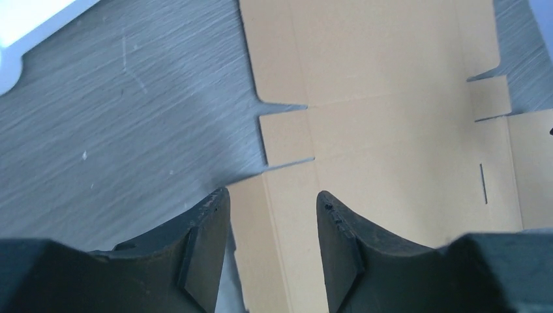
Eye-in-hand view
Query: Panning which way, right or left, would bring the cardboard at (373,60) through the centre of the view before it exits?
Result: Right
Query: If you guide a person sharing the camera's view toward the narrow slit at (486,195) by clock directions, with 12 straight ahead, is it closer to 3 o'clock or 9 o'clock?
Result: 3 o'clock
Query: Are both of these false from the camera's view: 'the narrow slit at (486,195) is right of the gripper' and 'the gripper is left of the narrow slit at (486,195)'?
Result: No
